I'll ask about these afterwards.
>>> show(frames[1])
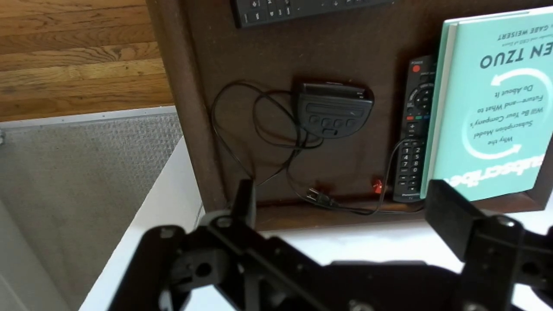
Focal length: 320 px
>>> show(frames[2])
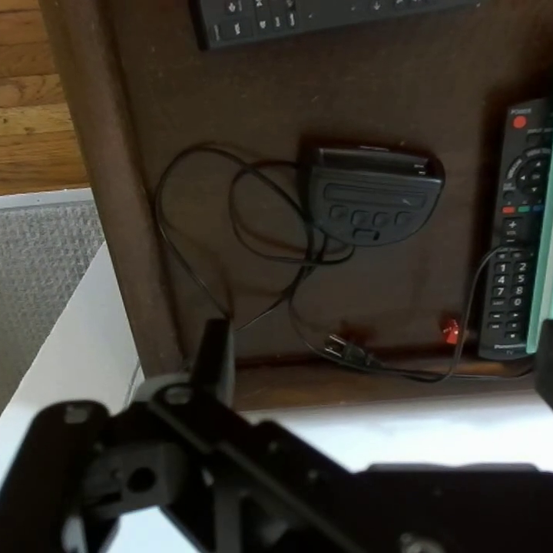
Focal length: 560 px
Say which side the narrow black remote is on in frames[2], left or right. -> Right
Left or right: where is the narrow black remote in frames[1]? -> Right
